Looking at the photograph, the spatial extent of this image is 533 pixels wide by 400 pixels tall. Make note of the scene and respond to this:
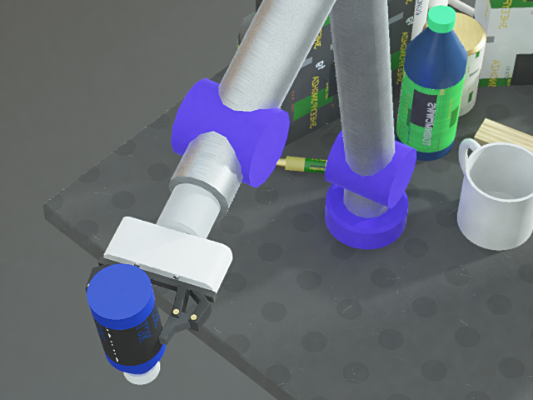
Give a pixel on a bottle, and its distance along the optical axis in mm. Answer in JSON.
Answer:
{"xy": [432, 87], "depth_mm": 1639}

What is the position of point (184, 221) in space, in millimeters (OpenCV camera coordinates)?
(-65, 17, 1189)

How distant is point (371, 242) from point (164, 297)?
23.3 cm

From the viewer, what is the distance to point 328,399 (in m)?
1.519

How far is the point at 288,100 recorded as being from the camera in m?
1.686

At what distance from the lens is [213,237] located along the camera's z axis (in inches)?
65.08

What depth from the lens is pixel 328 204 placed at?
1.643m

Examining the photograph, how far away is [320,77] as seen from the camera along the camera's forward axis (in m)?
1.694

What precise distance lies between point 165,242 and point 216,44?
158.7 cm

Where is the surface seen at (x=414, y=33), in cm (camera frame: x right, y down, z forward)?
(18.1, -20.3, 182.2)

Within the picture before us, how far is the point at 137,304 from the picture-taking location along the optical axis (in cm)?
110.1

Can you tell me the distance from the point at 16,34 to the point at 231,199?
5.311 ft

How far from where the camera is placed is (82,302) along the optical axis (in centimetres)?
236.1

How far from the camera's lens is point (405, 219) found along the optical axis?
1.651 metres

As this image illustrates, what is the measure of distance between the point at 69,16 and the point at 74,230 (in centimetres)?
119.4

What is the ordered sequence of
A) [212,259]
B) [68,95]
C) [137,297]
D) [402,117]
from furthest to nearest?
[68,95] → [402,117] → [212,259] → [137,297]

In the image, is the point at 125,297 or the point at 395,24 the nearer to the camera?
the point at 125,297

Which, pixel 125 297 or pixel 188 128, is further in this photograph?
pixel 188 128
